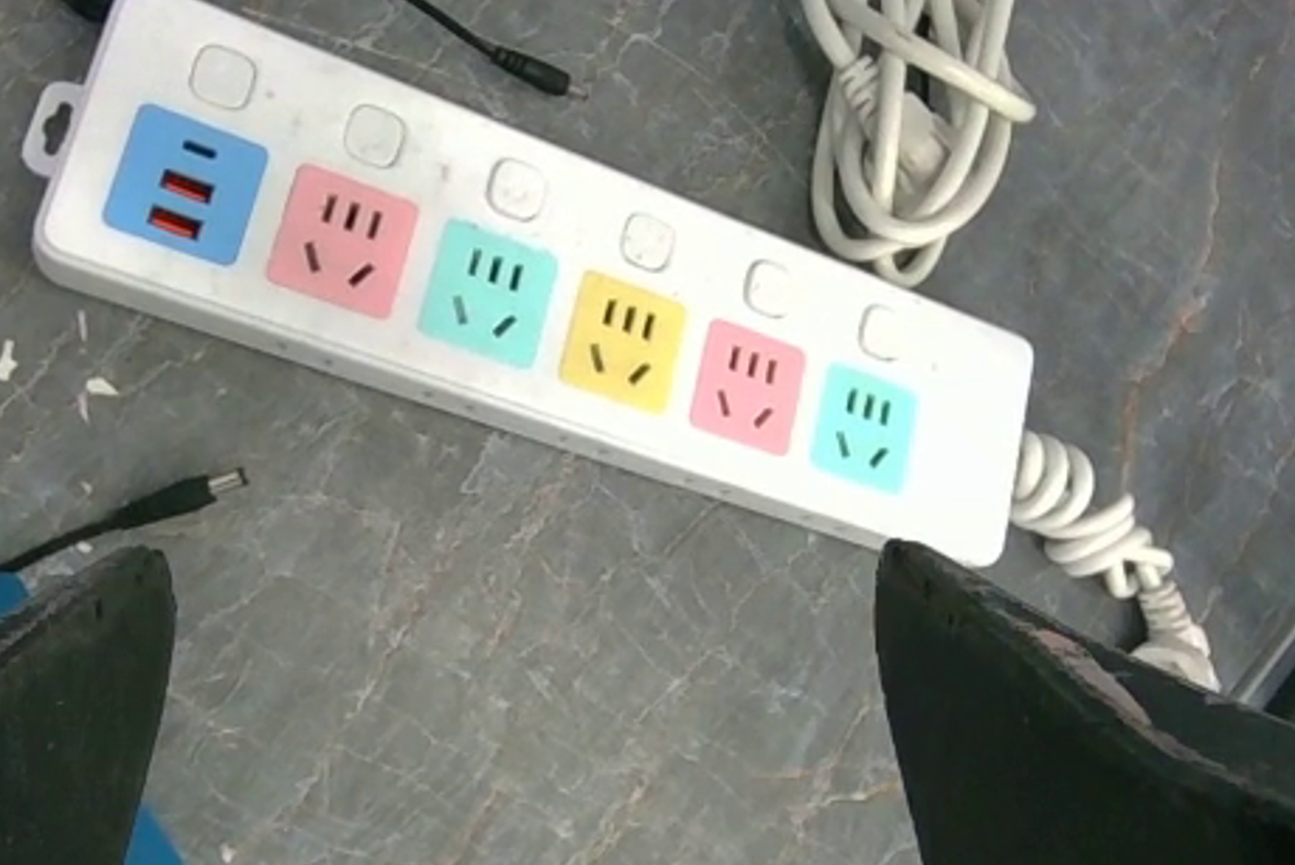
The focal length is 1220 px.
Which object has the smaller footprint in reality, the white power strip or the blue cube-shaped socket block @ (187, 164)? The blue cube-shaped socket block.
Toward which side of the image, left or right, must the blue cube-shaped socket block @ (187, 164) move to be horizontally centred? Right.
